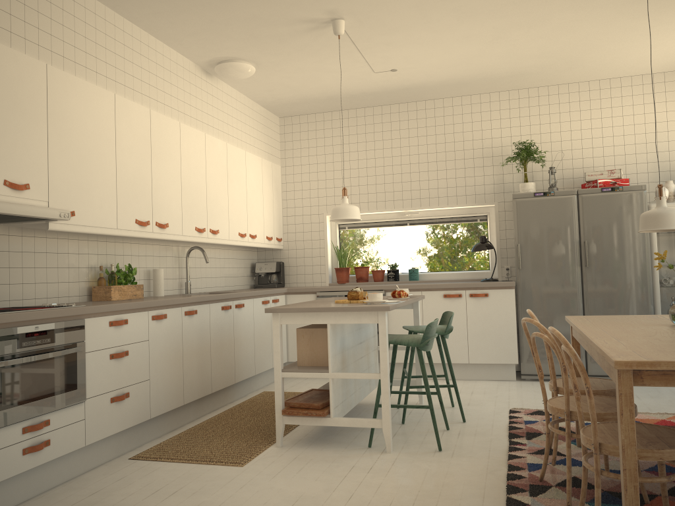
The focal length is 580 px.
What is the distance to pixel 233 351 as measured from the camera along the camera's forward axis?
16.1 ft

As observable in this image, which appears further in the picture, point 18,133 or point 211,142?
point 211,142

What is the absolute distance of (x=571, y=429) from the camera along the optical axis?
12.3ft

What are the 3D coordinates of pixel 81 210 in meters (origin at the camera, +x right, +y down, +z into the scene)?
(-1.56, -0.23, 3.57)

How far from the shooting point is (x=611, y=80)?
578cm

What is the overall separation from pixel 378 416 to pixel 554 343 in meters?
2.06

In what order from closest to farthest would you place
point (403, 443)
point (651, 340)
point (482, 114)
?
point (651, 340), point (403, 443), point (482, 114)

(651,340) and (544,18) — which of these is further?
(544,18)

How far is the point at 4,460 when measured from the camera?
2.69 m

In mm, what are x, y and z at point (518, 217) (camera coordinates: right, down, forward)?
(1702, -291, 5497)

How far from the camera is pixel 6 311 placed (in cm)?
277

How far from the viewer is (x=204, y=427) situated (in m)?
4.12

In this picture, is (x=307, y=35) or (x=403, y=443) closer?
(x=403, y=443)

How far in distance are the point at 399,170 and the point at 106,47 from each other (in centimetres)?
335

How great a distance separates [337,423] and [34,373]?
5.53 feet

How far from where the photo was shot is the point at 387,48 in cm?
480

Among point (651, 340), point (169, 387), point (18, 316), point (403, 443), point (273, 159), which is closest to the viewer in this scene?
point (651, 340)

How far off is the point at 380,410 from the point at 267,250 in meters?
2.82

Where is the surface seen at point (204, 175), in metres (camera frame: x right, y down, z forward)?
(-1.15, -0.63, 5.03)

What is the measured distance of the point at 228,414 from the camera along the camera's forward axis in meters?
4.53

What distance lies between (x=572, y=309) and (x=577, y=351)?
2075 millimetres

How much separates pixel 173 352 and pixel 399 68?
3157mm

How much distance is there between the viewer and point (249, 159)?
5.93 m
